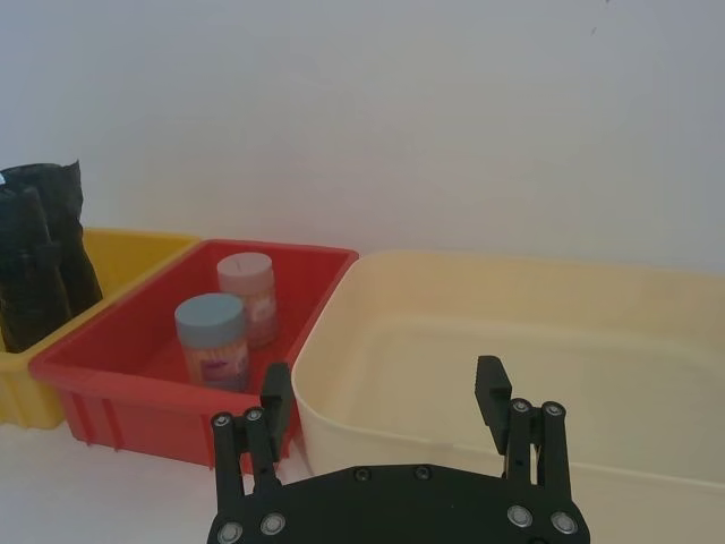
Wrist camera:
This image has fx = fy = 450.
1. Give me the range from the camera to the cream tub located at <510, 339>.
42.2 centimetres
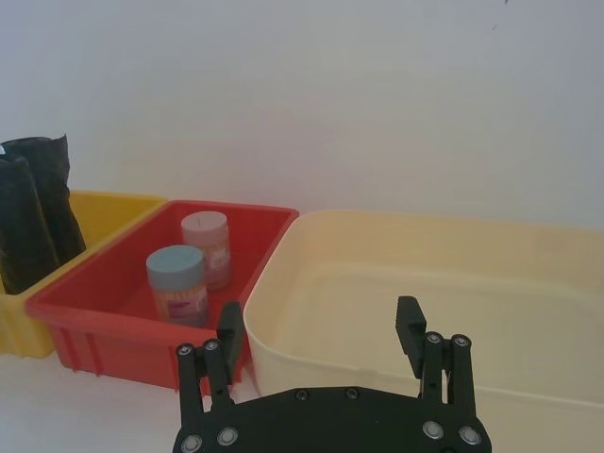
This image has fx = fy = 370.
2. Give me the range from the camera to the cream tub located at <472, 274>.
42.0 centimetres
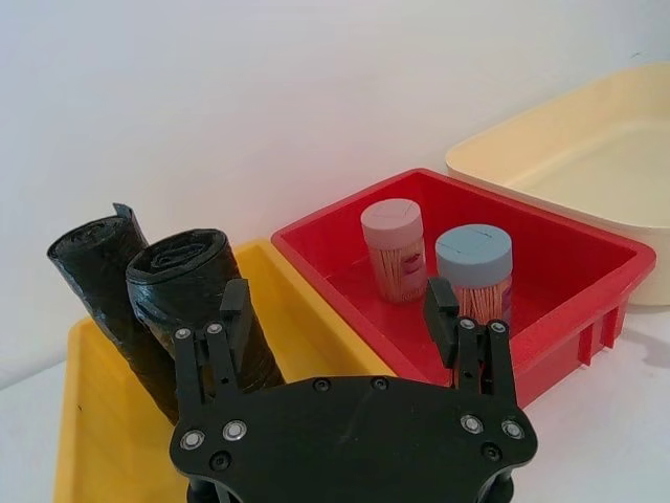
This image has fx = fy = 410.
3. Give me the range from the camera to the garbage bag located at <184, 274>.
17.4 centimetres
